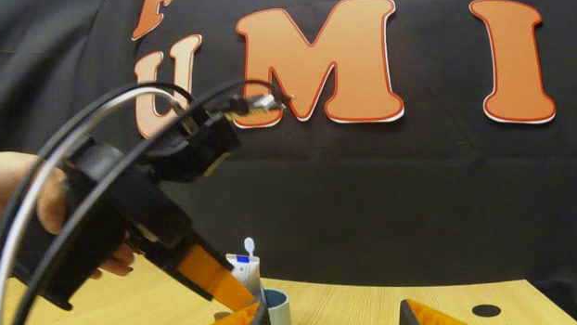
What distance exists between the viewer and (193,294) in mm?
553

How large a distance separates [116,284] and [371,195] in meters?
0.63

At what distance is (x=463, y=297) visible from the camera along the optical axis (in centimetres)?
43.7

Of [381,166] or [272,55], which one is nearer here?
[381,166]

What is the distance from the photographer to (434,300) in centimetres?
45.0

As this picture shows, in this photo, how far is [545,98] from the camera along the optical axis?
1.230ft

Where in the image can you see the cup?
(281, 320)

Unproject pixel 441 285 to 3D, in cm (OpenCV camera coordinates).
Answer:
(31.0, 29.0, 50.9)

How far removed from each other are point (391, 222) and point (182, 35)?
760 mm

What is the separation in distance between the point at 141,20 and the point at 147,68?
0.25 metres

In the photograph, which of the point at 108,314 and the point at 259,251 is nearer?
the point at 108,314

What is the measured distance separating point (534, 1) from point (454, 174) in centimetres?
46.3

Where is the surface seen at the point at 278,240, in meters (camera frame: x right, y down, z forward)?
(-0.025, 0.194, 0.642)

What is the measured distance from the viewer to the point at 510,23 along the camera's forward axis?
0.39 metres

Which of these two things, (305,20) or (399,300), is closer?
(399,300)

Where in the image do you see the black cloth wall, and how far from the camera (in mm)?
(439, 206), 495 mm

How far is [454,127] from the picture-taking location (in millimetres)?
465

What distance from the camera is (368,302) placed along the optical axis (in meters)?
0.49

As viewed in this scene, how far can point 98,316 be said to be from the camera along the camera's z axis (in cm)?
39.8
